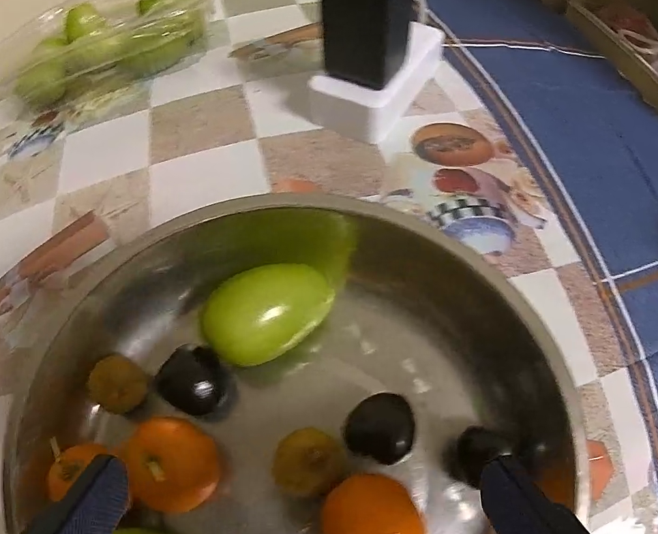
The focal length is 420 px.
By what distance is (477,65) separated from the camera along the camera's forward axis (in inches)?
11.24

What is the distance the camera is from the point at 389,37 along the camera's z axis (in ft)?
0.610

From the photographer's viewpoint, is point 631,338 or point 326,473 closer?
point 326,473

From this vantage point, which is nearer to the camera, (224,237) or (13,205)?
(224,237)

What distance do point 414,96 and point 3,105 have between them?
36.3cm

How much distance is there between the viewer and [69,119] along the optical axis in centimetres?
25.9

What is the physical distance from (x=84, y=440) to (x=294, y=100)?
22.8cm

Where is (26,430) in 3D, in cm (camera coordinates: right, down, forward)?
(-12.4, 6.1, 12.8)

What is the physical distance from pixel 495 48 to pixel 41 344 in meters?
0.376

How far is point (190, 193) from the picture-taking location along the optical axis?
8.59 inches

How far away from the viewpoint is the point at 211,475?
13.1 centimetres

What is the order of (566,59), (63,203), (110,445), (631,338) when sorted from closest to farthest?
(110,445), (631,338), (63,203), (566,59)

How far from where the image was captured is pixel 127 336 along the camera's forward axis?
169 mm

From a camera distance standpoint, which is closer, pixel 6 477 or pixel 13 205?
pixel 6 477

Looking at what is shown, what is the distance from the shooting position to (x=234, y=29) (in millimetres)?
308

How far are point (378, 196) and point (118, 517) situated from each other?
184 mm

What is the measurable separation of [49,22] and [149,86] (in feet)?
0.527

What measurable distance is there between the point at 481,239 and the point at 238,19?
0.280 m

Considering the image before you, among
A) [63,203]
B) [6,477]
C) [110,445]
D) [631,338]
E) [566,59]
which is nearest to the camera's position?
[6,477]

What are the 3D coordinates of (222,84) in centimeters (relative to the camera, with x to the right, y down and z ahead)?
(-7.1, -13.0, 26.6)

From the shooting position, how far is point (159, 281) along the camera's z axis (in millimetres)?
173

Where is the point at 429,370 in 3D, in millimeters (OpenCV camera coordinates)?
(43, 43, 170)

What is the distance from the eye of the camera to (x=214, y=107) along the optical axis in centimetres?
25.4
